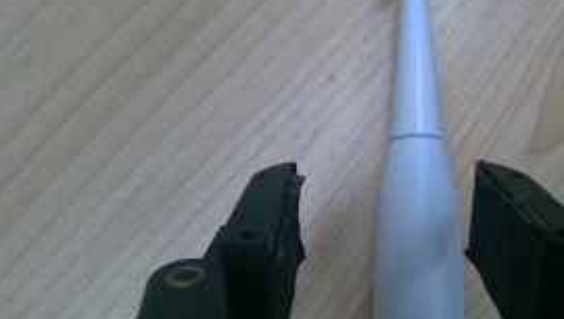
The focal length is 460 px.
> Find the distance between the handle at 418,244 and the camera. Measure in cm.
11.7
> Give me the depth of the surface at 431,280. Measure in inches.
4.5
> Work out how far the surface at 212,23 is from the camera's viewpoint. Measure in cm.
15.7
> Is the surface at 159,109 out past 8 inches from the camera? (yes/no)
no
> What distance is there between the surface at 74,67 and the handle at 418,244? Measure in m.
0.125
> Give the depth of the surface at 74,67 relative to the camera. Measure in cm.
16.1
